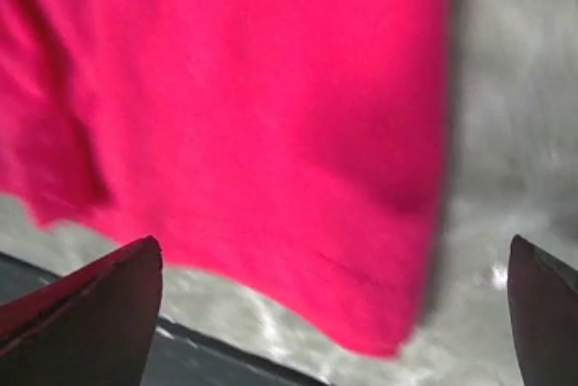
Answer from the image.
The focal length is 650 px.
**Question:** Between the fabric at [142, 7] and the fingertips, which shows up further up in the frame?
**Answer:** the fabric at [142, 7]

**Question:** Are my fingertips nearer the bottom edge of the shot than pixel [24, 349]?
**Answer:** no

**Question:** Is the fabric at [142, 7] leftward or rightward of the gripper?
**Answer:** left

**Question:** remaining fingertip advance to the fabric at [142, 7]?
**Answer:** approximately 64 mm

